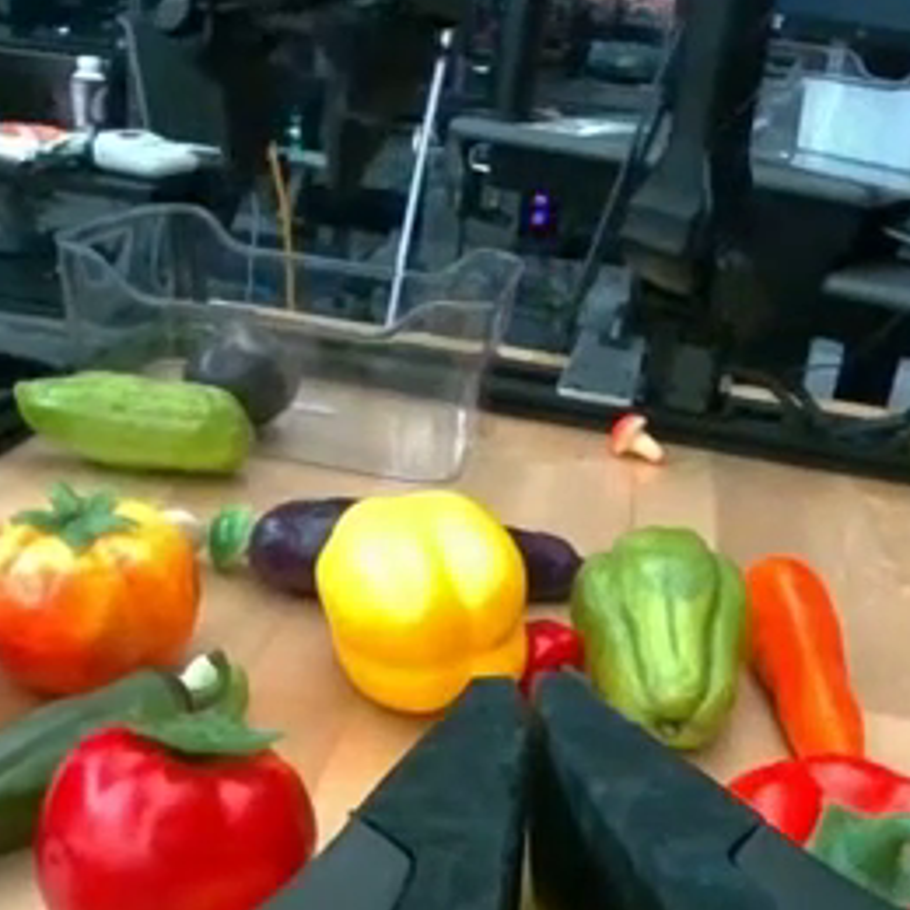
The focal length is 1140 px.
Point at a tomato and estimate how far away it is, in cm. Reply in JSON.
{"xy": [85, 568], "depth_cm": 39.1}
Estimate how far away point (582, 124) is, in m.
1.265
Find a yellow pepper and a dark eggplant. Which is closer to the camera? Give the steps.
Yellow pepper: pixel (421, 568), depth ~ 40.7 cm
Dark eggplant: pixel (264, 544), depth ~ 49.5 cm
Depths: 40.7 < 49.5
Closer: yellow pepper
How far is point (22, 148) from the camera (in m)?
2.002
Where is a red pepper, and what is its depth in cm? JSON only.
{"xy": [887, 827], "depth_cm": 26.6}
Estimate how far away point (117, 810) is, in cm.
28.3
